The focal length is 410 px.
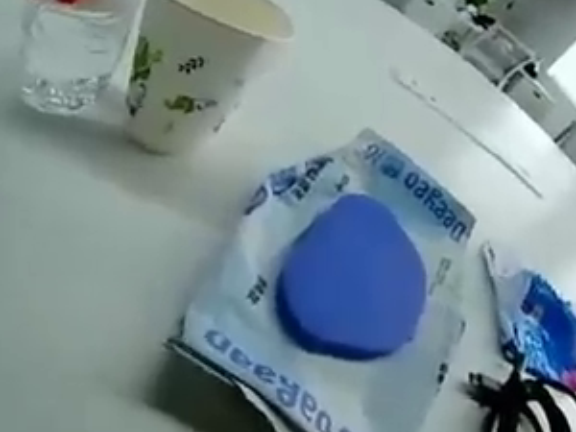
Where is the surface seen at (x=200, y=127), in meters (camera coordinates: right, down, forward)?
(-0.042, -0.044, 0.192)

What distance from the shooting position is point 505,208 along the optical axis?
0.41m

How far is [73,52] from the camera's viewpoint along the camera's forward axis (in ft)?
0.53

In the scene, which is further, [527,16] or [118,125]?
[527,16]

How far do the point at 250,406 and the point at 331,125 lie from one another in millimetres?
223

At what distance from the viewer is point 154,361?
13.3 centimetres

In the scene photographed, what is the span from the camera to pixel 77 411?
0.11m

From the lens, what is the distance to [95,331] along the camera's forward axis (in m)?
0.13

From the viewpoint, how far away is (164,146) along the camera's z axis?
19.5 centimetres

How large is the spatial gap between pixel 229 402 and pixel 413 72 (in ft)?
1.78

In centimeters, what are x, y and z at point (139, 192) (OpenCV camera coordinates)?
(-6.8, -1.3, 17.9)

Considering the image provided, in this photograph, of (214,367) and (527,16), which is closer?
(214,367)

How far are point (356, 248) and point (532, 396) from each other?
0.15 m

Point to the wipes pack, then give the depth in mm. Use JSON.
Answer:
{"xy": [344, 298], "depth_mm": 183}

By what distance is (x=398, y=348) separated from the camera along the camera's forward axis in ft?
0.59

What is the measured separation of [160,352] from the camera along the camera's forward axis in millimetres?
137

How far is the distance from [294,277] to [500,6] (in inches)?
247.52

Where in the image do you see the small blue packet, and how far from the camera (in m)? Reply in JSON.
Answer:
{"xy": [542, 327], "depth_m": 0.271}

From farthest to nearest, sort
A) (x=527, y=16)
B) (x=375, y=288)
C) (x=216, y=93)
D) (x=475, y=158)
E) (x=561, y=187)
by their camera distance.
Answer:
(x=527, y=16) > (x=561, y=187) > (x=475, y=158) > (x=375, y=288) > (x=216, y=93)
